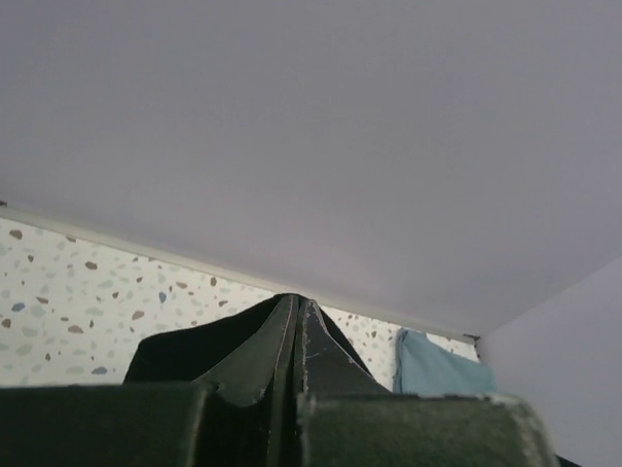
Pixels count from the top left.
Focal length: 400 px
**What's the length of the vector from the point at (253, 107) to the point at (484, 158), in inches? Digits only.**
14.6

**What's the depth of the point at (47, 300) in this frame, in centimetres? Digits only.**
59.5

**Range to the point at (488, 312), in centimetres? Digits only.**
100.2

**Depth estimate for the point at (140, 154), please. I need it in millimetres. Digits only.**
598

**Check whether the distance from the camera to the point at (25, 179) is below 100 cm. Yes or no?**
yes

